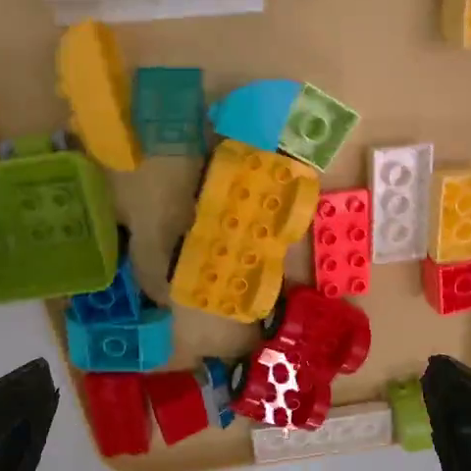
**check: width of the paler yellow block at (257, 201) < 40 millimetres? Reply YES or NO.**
NO

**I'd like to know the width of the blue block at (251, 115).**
~29 millimetres

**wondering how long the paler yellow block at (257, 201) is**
~92 millimetres

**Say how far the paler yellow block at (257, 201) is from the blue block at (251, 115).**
~43 millimetres

